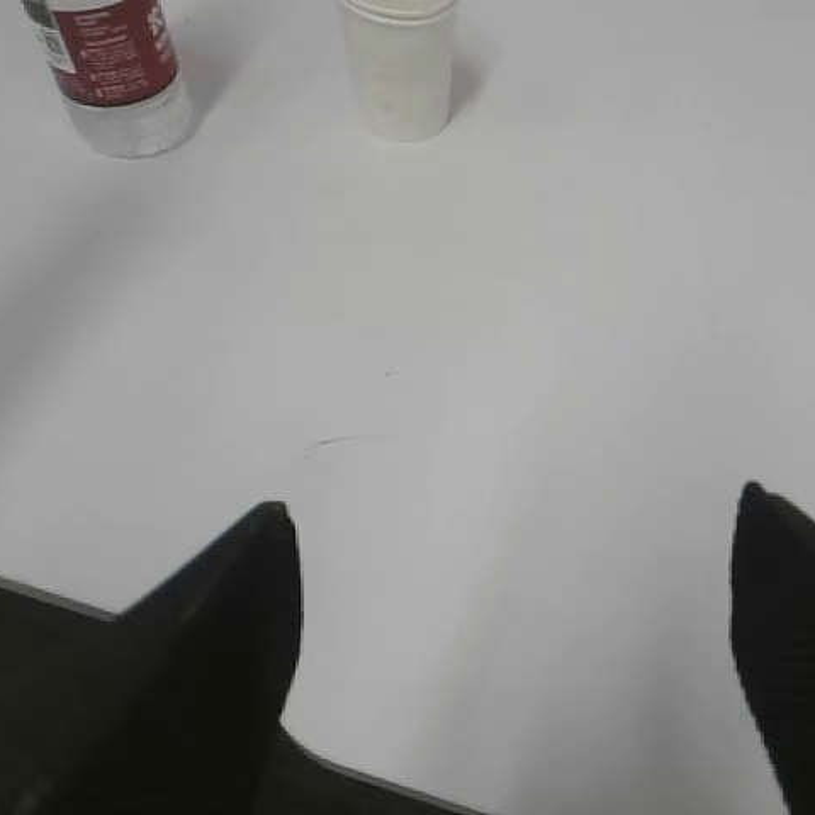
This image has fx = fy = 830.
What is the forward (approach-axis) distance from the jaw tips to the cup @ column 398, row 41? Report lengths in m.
0.395 meters along the approach axis.
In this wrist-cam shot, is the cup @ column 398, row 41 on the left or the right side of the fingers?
The answer is left.
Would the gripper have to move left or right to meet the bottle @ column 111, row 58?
I'm going with left.
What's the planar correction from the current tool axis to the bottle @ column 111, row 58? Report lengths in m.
It's 0.204 meters left and 0.043 meters up.
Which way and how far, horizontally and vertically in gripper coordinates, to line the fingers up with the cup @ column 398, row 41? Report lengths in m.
The gripper should go 0.057 meters left and 0.051 meters up.
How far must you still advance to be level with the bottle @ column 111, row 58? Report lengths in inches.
14.7 inches forward.
